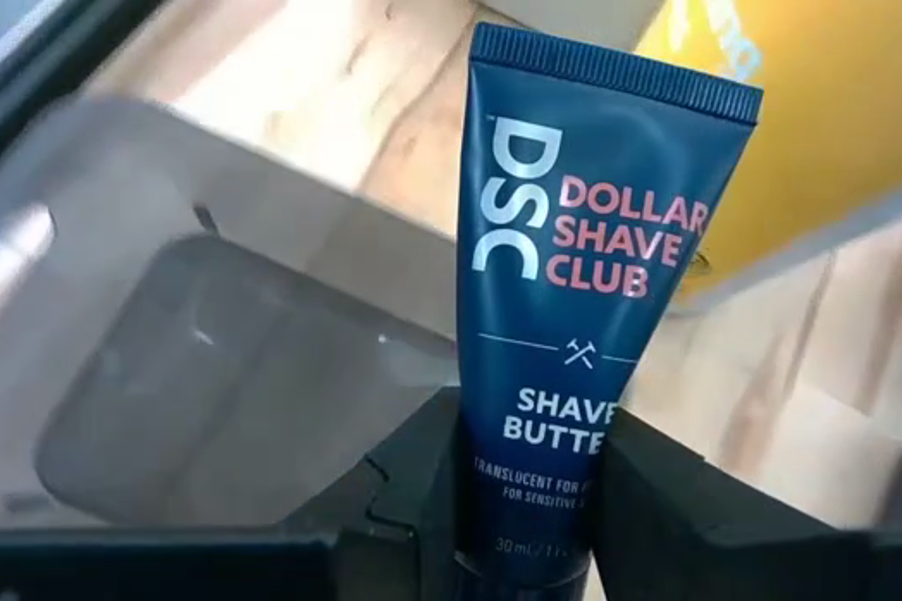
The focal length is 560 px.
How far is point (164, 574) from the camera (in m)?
0.04
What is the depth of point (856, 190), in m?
0.15
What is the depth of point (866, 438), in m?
0.27
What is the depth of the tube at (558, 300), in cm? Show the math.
Actual span ≈ 7.9 cm
Opposite edges: (488, 581), (621, 52)
Span in the image = √((621 - 488)² + (581 - 52)²) = 545 px
Distance from the camera = focal length · actual span / span in the image = 560 · 7.9 / 545 = 8.1 cm
